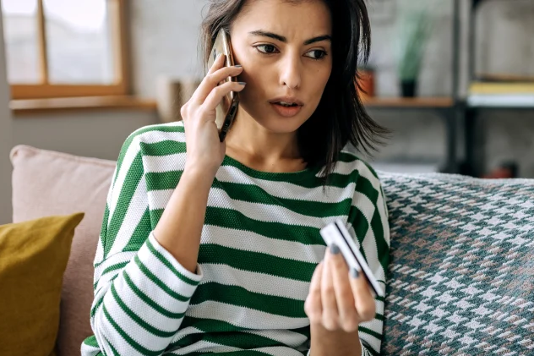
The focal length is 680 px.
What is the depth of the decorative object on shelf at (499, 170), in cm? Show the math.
Edges: (483, 176), (518, 175)
Actual span ≈ 16.3 cm
Apparent span = √((518 - 483)² + (176 - 175)²) = 35 px
Distance from the camera = focal length · actual span / apparent span = 680 · 16.3 / 35 = 316.7 cm
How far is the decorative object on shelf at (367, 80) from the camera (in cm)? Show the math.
Edges: (365, 66), (366, 98)
Actual span ≈ 15.6 cm
Apparent span = √((366 - 365)² + (98 - 66)²) = 32 px
Distance from the camera = focal length · actual span / apparent span = 680 · 15.6 / 32 = 331.5 cm
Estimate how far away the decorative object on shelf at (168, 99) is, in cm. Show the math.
Edges: (169, 76), (168, 121)
Actual span ≈ 23.1 cm
Apparent span = √((169 - 168)² + (121 - 76)²) = 45 px
Distance from the camera = focal length · actual span / apparent span = 680 · 23.1 / 45 = 349.1 cm
